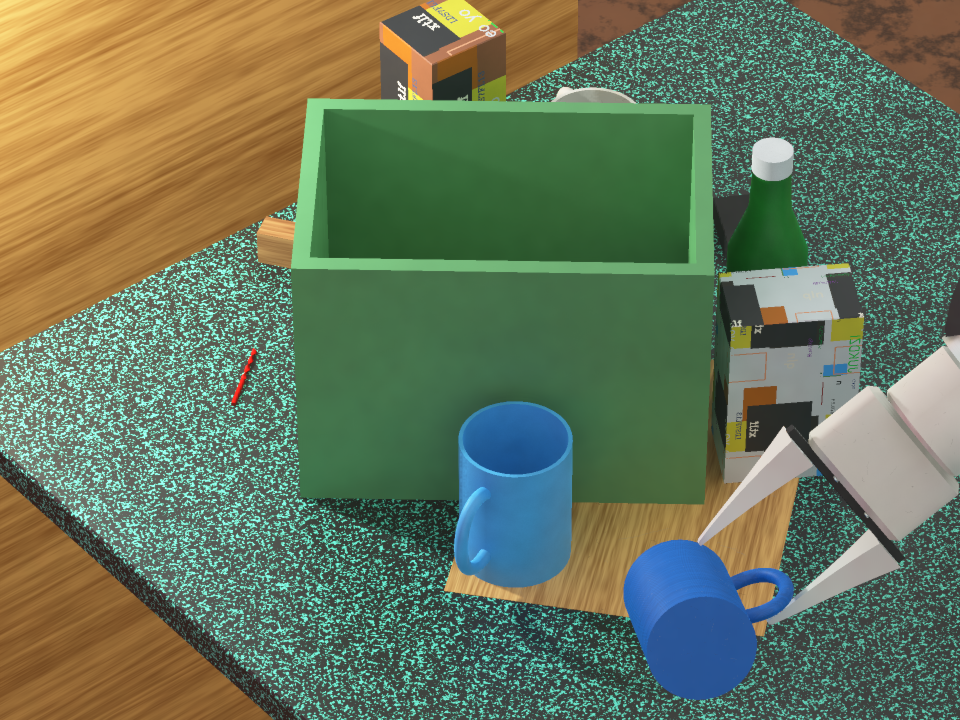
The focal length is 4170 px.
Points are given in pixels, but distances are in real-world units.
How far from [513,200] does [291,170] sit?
59.2 cm

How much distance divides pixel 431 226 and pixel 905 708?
0.54 metres

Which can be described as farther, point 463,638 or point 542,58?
point 542,58

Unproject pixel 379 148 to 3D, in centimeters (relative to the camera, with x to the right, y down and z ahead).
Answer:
(-7.5, -15.8, 312.3)

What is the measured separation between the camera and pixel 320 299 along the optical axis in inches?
117.18

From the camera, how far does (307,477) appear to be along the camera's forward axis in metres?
3.09

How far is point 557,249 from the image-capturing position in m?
3.18

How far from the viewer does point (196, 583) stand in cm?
303.3

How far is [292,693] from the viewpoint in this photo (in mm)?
2947

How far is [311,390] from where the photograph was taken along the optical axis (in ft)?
9.95

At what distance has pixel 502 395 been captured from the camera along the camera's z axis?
3031 millimetres

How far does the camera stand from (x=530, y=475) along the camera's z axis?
2959 mm

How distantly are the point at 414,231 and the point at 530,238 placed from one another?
88 millimetres

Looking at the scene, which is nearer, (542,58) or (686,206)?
(686,206)

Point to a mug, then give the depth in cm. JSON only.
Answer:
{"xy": [514, 494], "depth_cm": 296.8}

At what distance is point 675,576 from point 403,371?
1.118 feet

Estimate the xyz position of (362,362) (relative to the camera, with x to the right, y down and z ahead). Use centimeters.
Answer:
(-8.5, 0.2, 301.4)

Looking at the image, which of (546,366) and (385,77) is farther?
(385,77)

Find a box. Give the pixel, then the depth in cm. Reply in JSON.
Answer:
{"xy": [781, 357], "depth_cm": 303.6}
